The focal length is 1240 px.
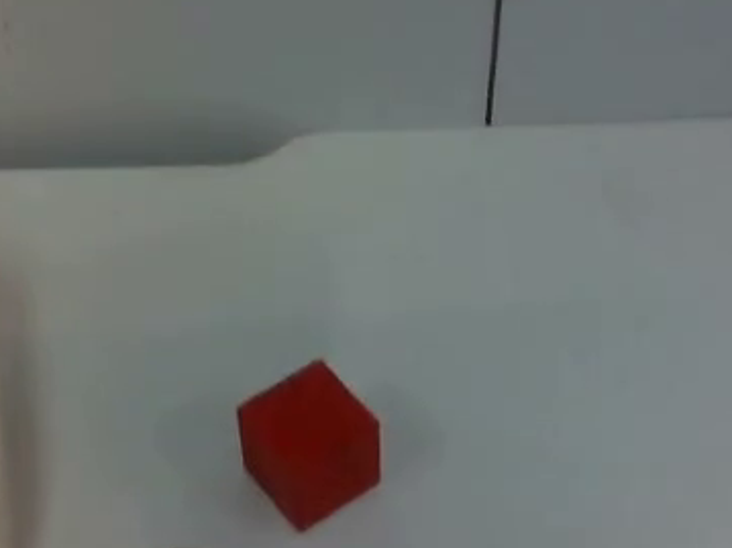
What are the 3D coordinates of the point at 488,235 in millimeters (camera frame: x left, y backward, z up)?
(-70, -726, 22)

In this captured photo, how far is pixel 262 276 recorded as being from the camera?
0.705 m

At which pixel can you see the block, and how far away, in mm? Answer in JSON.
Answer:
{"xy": [308, 441], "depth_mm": 563}

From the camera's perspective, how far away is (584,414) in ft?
2.086

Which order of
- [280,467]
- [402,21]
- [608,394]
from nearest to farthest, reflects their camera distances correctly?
[280,467]
[608,394]
[402,21]

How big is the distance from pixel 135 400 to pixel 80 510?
7.0 centimetres

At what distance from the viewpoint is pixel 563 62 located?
762mm

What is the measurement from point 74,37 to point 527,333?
1.049 ft

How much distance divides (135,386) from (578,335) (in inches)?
9.33

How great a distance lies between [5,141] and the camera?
31.40 inches

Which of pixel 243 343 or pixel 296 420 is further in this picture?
pixel 243 343

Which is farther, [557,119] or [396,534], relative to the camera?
[557,119]

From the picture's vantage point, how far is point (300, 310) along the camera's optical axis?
0.687m

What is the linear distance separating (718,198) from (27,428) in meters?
0.413

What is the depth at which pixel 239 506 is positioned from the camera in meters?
0.599

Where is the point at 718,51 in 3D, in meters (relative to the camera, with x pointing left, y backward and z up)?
(-0.207, -0.760, 0.131)

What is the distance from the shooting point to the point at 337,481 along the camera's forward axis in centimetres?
57.6

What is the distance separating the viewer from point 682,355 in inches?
26.07
